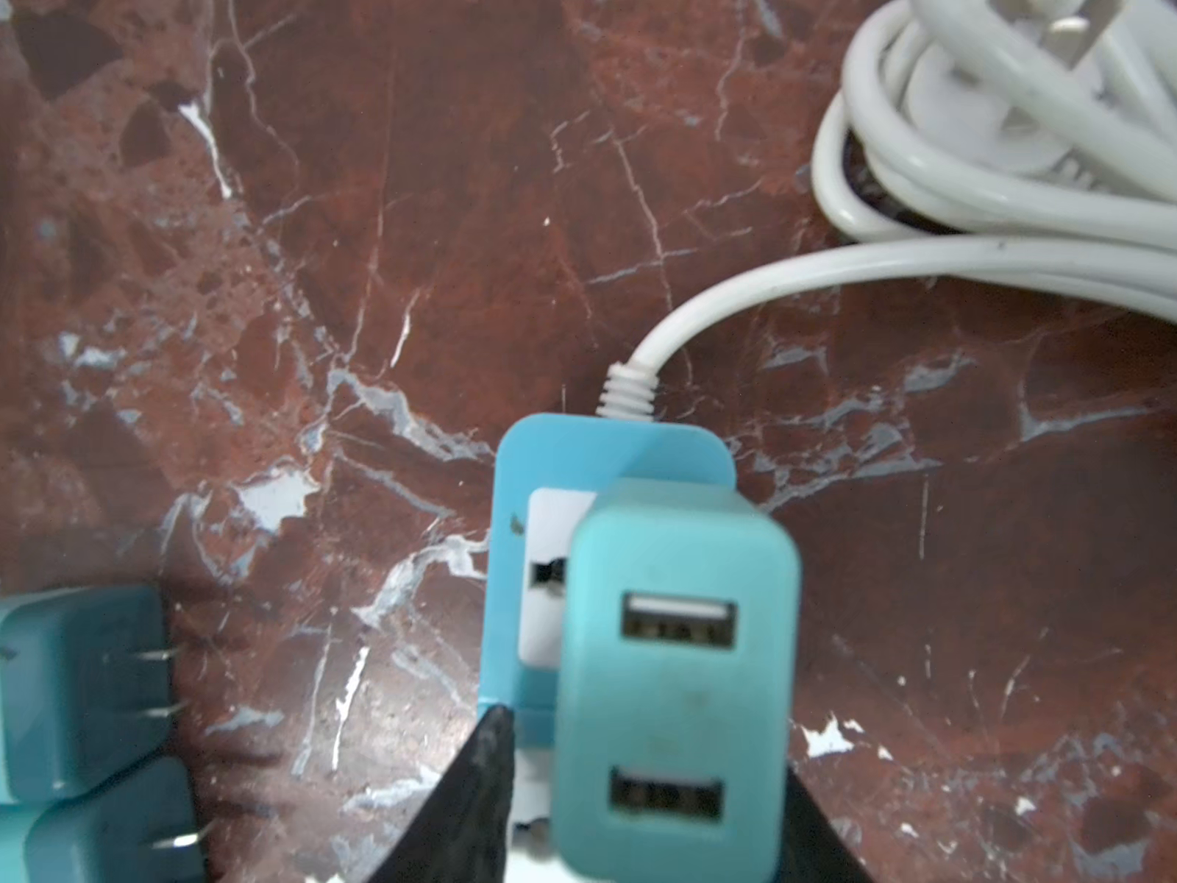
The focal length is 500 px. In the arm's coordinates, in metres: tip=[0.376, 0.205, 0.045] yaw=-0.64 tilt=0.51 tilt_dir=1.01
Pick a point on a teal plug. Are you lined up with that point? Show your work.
Teal plug: at (679, 672)
Going straight down, the gripper lands at: (622, 657)
Error right in the image: about 0.008 m
Error up in the image: about 0.026 m (measured parallel to the ground, though from here the point appears below the landing spot)
Image right, in the arm's axes = (cos(yaw), sin(yaw)) = (cos(-0.64), sin(-0.64)) = (0.802, -0.597)
Image up, in the arm's axes = (-sin(yaw), cos(yaw)) = (0.597, 0.802)
Move = error right * image right + error up * image up = 0.008 * (0.802, -0.597) + 0.026 * (0.597, 0.802) = (0.022, 0.016) m
Goal = tip + move = (0.376, 0.205) + (0.022, 0.016) = (0.398, 0.221) m
Distance to move = sqrt(0.022^2 + 0.016^2) = 0.027 m
Lined up (within 0.02 m)? 0.027 >= 0.02, so no
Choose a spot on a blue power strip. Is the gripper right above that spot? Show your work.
Blue power strip: at (536, 474)
Going straight down, the gripper lands at: (622, 657)
Error right in the image: about -0.017 m
Error up in the image: about 0.045 m
Image right, in the arm's axes = (cos(yaw), sin(yaw)) = (cos(-0.64), sin(-0.64)) = (0.802, -0.597)
Image up, in the arm's axes = (-sin(yaw), cos(yaw)) = (0.597, 0.802)
Move = error right * image right + error up * image up = -0.017 * (0.802, -0.597) + 0.045 * (0.597, 0.802) = (0.013, 0.046) m
Goal = tip + move = (0.376, 0.205) + (0.013, 0.046) = (0.389, 0.251) m
Distance to move = sqrt(0.013^2 + 0.046^2) = 0.048 m
Lined up (within 0.02 m)? 0.048 >= 0.02, so no
